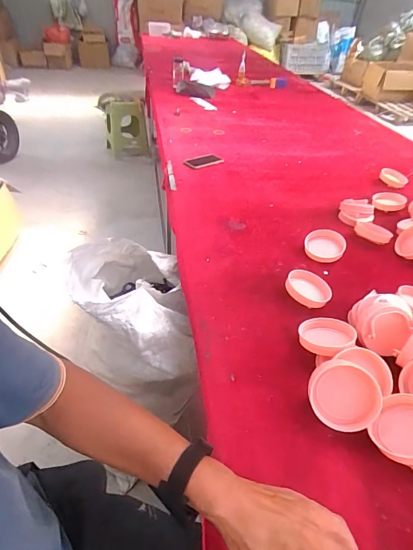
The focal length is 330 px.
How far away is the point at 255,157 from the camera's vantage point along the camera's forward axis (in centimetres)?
123.9

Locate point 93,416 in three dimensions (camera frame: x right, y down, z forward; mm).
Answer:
(-130, 163, 382)

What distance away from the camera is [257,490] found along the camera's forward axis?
36.0 centimetres

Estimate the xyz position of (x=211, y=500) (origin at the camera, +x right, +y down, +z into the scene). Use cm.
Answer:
(0.5, 22.9, 33.7)

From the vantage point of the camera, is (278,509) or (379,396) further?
(379,396)

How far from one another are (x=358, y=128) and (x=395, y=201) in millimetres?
785

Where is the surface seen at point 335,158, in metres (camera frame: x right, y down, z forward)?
(0.495, -0.449, 1.278)

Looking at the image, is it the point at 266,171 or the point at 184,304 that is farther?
the point at 266,171

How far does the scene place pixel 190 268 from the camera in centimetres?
73.0

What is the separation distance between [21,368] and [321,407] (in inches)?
15.17

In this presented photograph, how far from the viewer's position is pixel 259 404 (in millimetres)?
507

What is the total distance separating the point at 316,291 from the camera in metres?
0.667

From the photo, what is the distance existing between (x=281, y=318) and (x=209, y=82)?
2.128m

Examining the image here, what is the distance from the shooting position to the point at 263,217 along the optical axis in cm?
91.0

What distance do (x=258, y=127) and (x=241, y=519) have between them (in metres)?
1.524

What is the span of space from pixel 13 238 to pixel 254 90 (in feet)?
5.212

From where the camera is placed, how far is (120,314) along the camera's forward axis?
62.7 centimetres

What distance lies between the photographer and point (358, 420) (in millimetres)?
456

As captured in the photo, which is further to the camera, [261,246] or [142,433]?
[261,246]

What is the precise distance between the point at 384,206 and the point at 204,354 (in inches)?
28.85

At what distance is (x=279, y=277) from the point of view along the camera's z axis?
72.7 centimetres

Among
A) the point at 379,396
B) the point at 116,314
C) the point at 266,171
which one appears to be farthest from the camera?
the point at 266,171

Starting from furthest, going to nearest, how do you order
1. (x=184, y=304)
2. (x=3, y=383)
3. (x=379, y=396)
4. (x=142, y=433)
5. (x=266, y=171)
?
(x=266, y=171) > (x=184, y=304) > (x=379, y=396) > (x=142, y=433) > (x=3, y=383)
